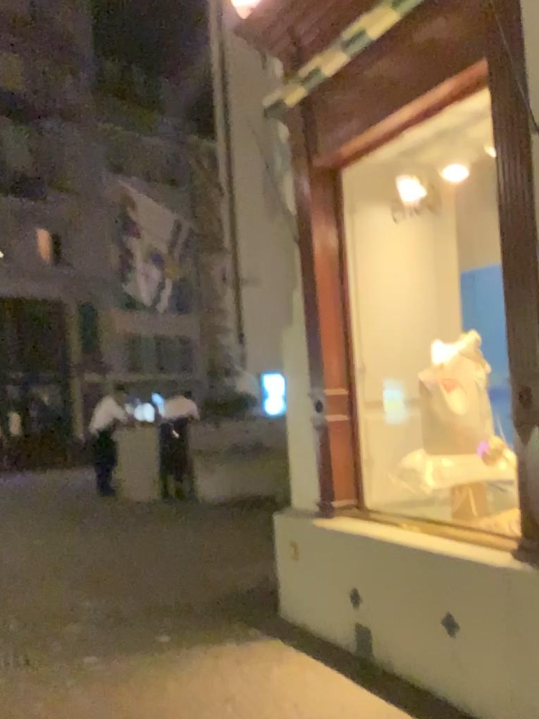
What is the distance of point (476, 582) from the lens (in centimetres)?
472

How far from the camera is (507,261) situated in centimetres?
448

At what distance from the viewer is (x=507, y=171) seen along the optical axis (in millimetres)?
4418

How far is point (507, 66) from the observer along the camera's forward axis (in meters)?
4.43
